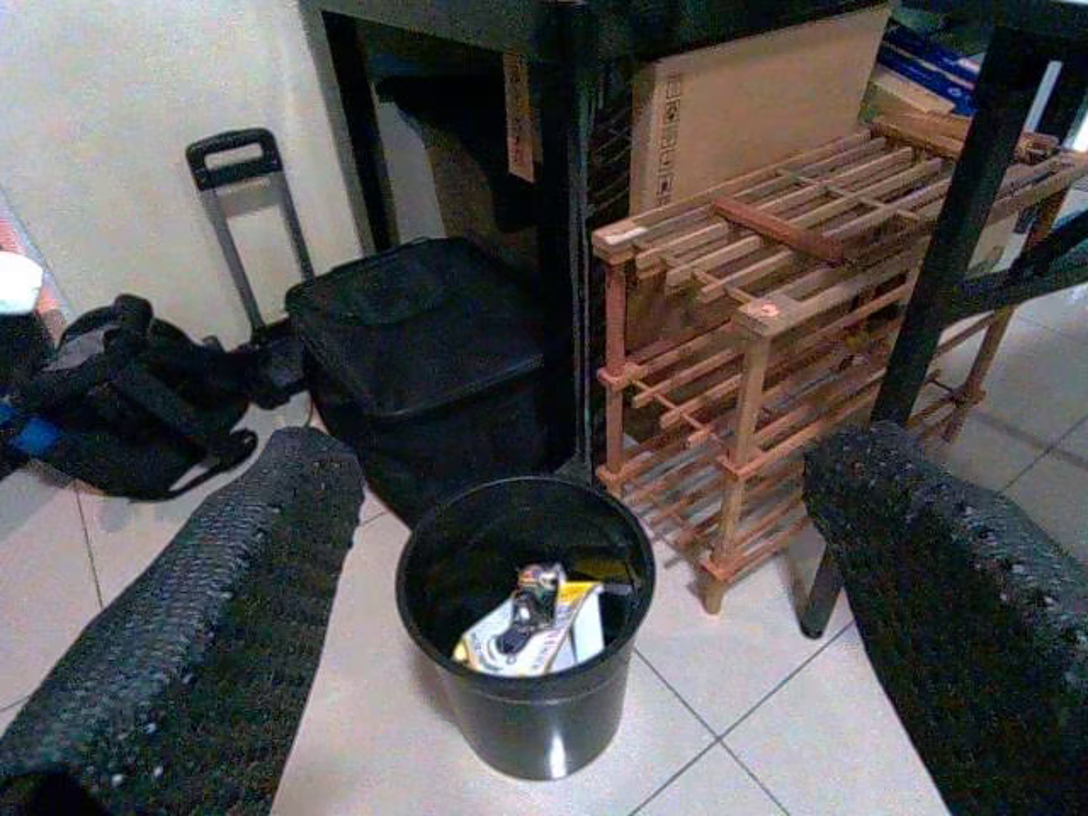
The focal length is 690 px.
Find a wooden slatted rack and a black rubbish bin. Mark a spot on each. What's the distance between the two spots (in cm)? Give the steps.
Wooden slatted rack: pixel (799, 254), depth ≈ 69.3 cm
Black rubbish bin: pixel (504, 526), depth ≈ 80.4 cm
Difference across the image ≈ 42.1 cm
Depth difference = 80.4 - 69.3 = 11.1 cm
Total distance = √(difference across the image² + depth difference²) = √(42.1² + 11.1²) = 43.5 cm
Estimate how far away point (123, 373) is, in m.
0.98
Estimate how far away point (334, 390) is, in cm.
99.9
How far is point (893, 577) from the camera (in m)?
0.08
